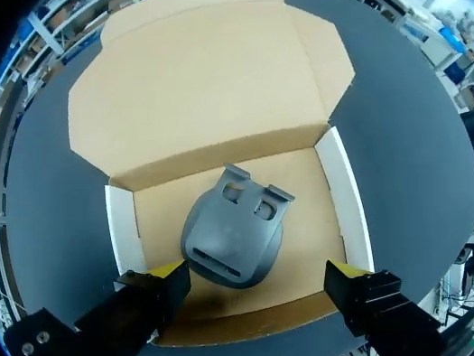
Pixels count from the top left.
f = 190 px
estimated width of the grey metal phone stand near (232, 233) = 0.085 m
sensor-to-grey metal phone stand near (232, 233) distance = 0.148 m
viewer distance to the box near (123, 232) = 0.133 m
